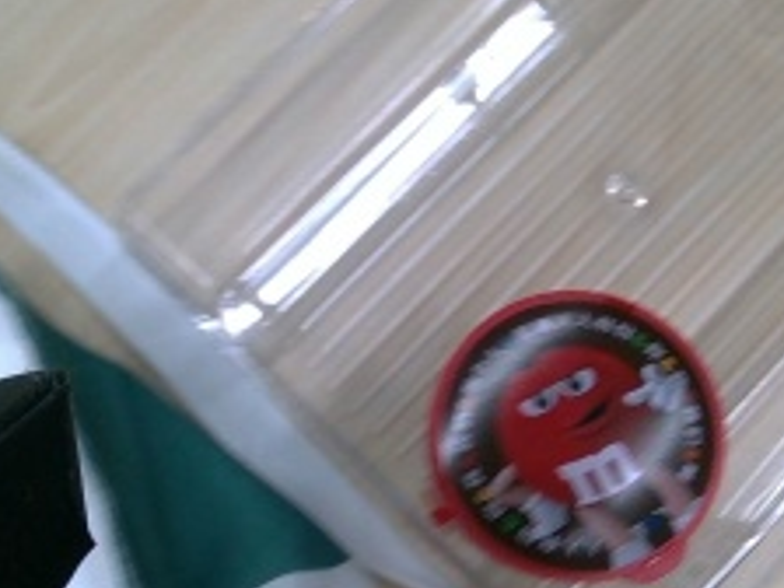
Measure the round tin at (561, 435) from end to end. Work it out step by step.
Real span ≈ 6.3 cm
Endpoints: (432, 435), (722, 435)
Apparent span = 722 - 432 = 290 px
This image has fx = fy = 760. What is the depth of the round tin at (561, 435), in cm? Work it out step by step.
Distance from the camera = focal length · real span / apparent span = 760 · 6.3 / 290 = 16.5 cm
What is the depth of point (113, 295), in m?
0.256
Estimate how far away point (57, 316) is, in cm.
25.6
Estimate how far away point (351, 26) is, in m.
0.271
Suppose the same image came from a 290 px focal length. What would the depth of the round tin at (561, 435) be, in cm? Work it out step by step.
Distance from the camera = focal length · real span / apparent span = 290 · 6.3 / 290 = 6.3 cm
